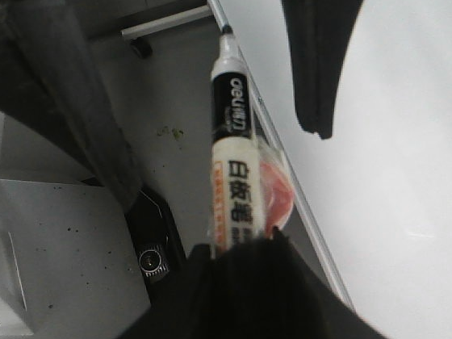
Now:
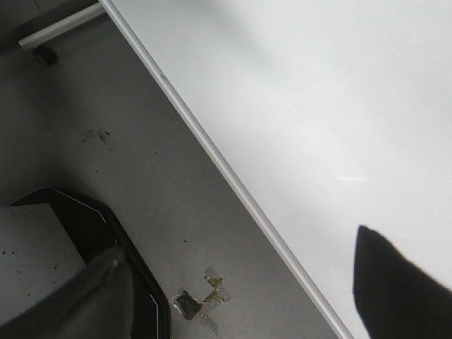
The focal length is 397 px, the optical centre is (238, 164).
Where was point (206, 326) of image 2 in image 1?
out of view
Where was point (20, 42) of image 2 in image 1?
[122, 31]
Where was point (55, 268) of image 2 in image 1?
[109, 253]
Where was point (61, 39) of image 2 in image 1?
[159, 35]
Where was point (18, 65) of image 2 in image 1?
[115, 52]
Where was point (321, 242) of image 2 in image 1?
[395, 312]
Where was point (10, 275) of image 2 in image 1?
[71, 252]
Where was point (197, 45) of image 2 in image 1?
hidden
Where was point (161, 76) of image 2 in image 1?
[259, 98]
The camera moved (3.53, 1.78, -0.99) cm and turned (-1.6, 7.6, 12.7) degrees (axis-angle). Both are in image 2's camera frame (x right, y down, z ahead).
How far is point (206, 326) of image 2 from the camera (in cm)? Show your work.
In image 1: out of view, so can't triangulate
Depth ≈ 102.8 cm
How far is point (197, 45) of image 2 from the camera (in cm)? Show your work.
In image 1: hidden, so can't triangulate
Depth ≈ 42.7 cm
